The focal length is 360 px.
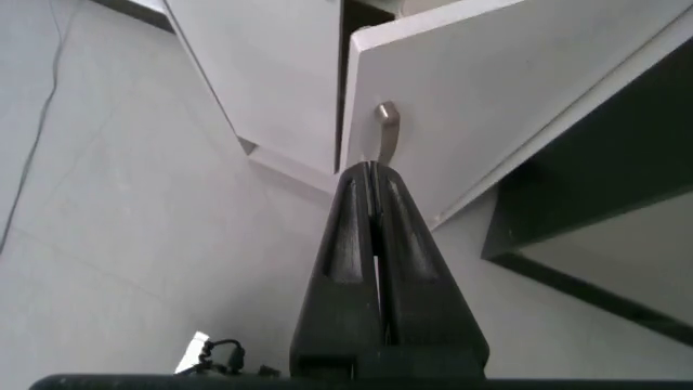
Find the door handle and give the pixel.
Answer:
[387,124]

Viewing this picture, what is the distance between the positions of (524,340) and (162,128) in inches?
43.65

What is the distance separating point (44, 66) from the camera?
43.08 inches

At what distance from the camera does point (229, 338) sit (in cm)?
86.6

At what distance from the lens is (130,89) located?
106.2 centimetres

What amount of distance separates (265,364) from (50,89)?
1.036 metres

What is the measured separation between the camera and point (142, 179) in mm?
959

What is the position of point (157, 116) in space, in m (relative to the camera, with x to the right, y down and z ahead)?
(-0.545, -0.226, 1.030)

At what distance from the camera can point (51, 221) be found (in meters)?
0.931

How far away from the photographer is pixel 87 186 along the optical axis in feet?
3.115

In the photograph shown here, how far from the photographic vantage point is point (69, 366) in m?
0.849

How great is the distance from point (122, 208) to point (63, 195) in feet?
0.565

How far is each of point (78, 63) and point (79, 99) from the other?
133mm

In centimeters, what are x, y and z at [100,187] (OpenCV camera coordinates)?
(-65.7, -1.6, 94.8)

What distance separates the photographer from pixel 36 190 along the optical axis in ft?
3.104
